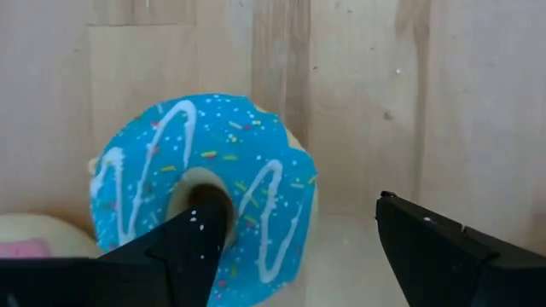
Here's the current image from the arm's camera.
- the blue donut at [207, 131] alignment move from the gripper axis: 32 mm to the left; 31 mm up
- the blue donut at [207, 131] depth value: 89 mm
